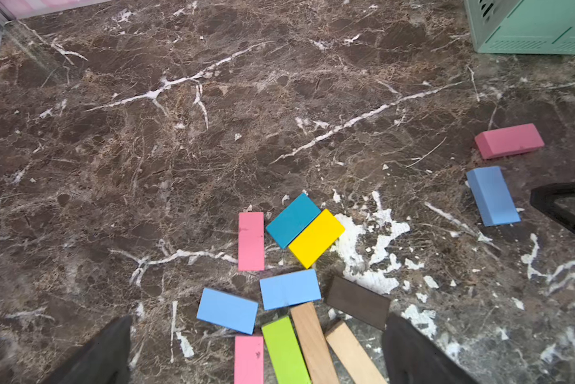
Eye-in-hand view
Operator: Measure how far the pink block seen at 517,139 is from the gripper's fingertips. Measure in centimetres. Answer in JSON.
Robot: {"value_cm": 38.8}
Operator: Compute the depth of the light blue block seen at 287,290 in camera coordinates. Measure in centimetres. Answer in JSON.
Robot: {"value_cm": 27.9}
Operator: Work out how far left or right the light blue block seen at 287,290 is from the claw. Measure in centimetres. Answer in JSON. Positive means right.
Robot: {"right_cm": 3.2}
